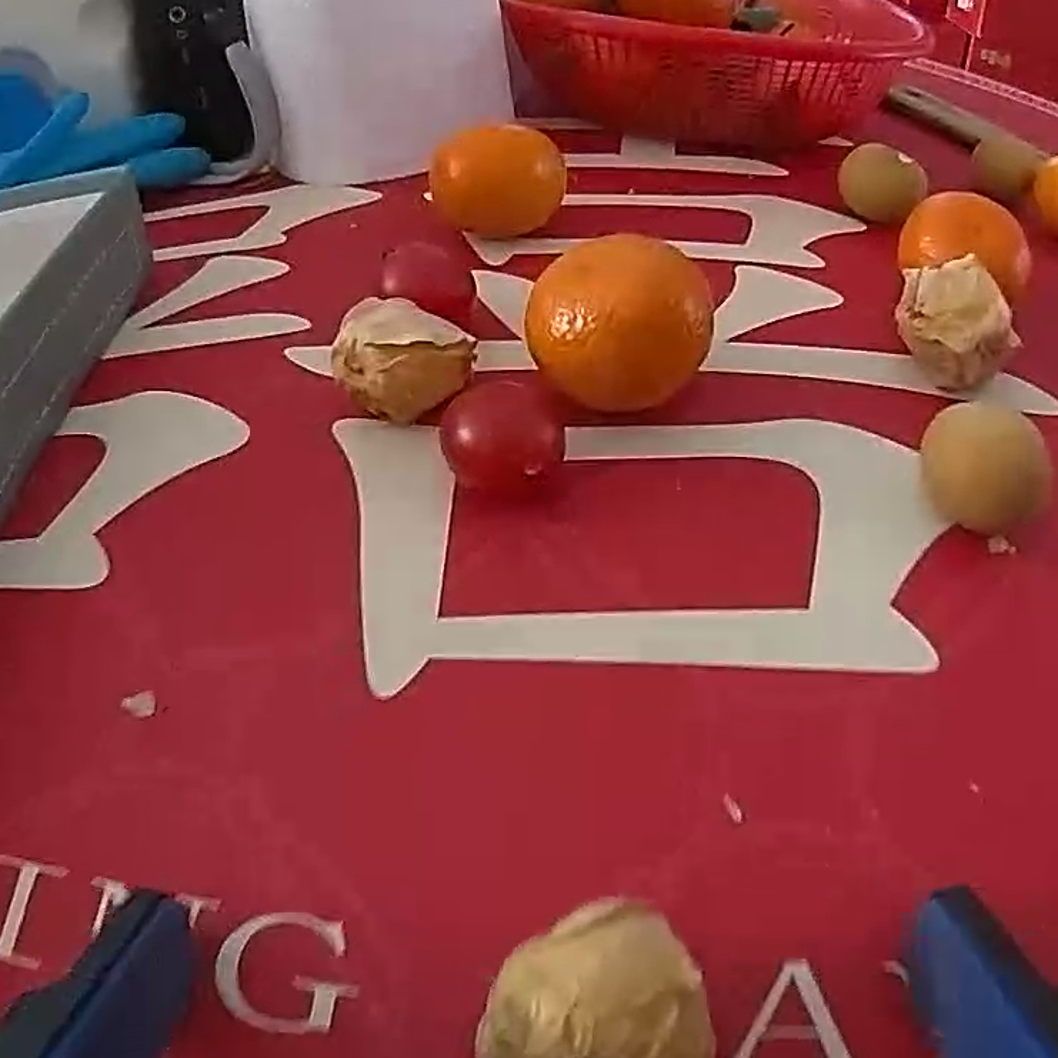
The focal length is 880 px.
Prompt: Would you say the dimpled oval mandarin at [621, 313] is wider than 8 cm?
Response: no

